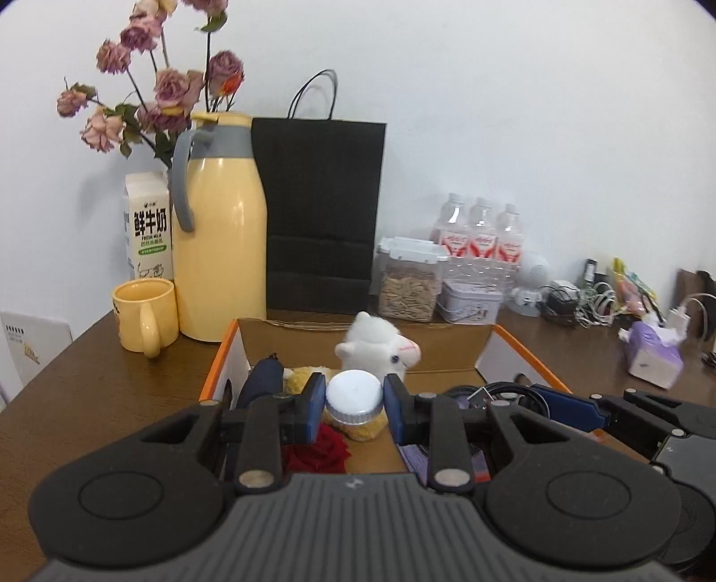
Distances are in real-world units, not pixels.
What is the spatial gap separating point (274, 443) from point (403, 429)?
4.5cm

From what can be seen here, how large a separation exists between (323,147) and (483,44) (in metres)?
0.435

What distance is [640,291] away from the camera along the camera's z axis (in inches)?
25.75

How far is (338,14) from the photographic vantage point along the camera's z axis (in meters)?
0.485

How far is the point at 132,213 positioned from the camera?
42.5cm

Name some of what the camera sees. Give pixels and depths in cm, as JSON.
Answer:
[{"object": "pale yellow thermos jug", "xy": [222, 233], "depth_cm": 39.2}, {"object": "white plush alpaca", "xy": [380, 352], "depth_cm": 25.9}, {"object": "open orange-edged cardboard box", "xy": [452, 353], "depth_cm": 41.7}, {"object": "tall black paper bag", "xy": [325, 215], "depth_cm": 53.0}, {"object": "small white-lidded jar", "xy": [354, 399], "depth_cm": 13.5}]

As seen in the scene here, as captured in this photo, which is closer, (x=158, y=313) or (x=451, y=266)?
(x=158, y=313)

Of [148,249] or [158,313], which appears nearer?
[158,313]

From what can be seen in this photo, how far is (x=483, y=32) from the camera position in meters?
0.504

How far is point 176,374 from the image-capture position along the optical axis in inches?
14.04

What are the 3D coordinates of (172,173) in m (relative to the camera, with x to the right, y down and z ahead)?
(-0.209, -0.143, 0.319)

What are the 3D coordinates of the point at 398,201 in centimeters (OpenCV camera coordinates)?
(8.2, -19.3, 63.5)

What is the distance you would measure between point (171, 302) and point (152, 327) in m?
0.070

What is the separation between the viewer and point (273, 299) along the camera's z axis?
0.570 m

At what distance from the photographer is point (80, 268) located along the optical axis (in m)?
0.629

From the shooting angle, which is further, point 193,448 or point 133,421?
point 133,421

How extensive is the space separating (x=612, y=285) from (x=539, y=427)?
2.786 feet

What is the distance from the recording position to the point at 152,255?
1.548 feet
